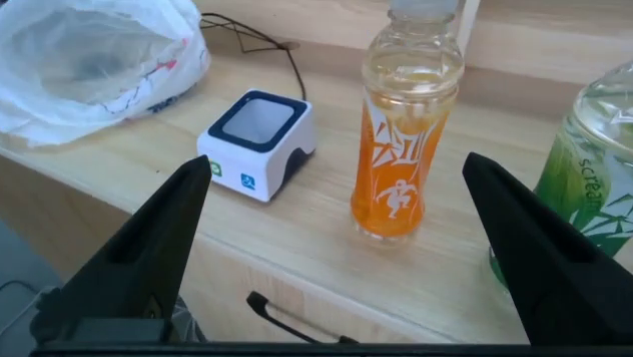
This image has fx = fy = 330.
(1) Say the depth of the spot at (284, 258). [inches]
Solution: Its depth is about 12.8 in.
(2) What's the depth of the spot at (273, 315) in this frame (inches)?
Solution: Approximately 15.2 in.
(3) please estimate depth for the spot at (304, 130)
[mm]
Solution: Depth: 387 mm.
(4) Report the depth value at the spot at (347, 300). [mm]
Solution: 293 mm.
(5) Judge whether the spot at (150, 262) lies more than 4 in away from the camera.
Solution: Nope.
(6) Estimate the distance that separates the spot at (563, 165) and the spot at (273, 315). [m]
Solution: Around 0.321 m.
